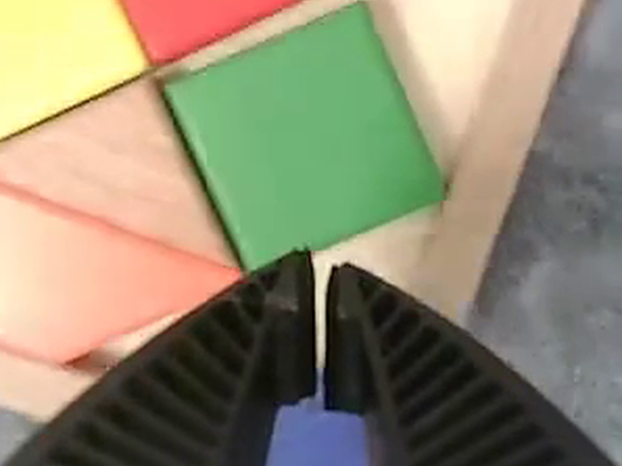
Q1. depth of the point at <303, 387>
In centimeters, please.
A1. 12.1

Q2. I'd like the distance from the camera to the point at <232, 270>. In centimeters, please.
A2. 16.0

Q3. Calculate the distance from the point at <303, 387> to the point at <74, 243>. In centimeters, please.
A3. 5.8

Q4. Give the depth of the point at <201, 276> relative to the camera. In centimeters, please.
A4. 16.0

